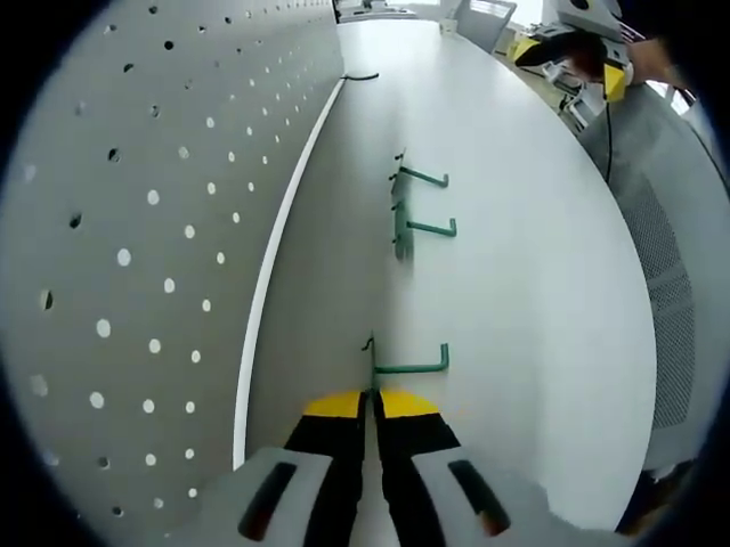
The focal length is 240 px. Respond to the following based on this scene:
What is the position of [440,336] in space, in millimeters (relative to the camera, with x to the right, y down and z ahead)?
(42, 33, 131)

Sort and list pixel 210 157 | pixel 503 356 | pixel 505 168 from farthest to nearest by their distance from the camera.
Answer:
pixel 505 168
pixel 503 356
pixel 210 157

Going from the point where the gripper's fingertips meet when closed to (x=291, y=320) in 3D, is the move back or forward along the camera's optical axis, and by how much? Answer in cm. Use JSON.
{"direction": "forward", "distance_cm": 2.0}

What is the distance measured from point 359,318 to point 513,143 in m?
0.242

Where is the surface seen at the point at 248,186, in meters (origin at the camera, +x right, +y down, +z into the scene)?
(-0.073, -0.056, 0.126)

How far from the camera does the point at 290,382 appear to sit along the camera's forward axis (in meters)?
0.129

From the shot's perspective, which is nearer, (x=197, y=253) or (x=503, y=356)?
(x=197, y=253)

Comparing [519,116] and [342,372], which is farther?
[519,116]

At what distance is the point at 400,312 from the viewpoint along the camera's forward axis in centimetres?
13.9

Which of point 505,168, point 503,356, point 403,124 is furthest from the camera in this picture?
point 403,124

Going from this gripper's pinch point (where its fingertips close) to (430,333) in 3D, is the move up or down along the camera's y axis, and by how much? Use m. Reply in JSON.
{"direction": "up", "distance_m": 0.019}

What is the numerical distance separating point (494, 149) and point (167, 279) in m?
0.271

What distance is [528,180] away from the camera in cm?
17.2

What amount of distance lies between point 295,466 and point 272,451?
10 mm

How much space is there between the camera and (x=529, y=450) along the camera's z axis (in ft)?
0.305

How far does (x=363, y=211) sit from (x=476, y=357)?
4.90 inches

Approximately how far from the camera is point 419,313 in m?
0.138

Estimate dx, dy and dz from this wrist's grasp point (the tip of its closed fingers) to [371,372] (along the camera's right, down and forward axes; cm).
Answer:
(0.4, 0.2, 0.3)

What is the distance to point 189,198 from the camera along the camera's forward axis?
8.2 cm

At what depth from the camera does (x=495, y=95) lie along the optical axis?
24.8 cm

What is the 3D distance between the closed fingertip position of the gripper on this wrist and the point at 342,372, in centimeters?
1.3

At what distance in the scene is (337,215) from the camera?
173 mm

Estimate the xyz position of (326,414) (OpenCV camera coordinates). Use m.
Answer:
(-0.016, 0.052, 0.081)

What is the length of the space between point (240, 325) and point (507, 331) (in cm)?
16.0

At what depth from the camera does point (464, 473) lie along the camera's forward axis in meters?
0.045

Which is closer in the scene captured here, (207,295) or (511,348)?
(207,295)

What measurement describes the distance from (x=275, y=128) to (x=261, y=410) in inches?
7.64
